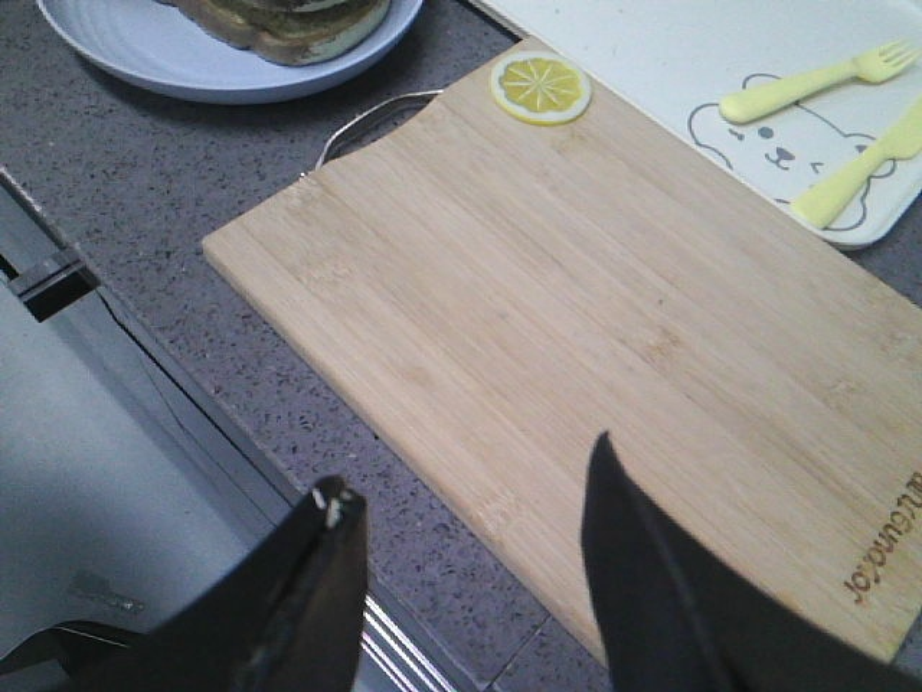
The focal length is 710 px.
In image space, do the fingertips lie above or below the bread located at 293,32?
below

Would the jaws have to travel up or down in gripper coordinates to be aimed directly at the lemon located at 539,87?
up

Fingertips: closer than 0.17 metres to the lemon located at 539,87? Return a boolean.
false

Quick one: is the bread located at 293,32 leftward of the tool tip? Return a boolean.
true

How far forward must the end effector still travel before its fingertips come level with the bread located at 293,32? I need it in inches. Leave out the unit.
13.6

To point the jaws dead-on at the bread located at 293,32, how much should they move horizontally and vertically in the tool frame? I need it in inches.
3.9 left, 3.4 up

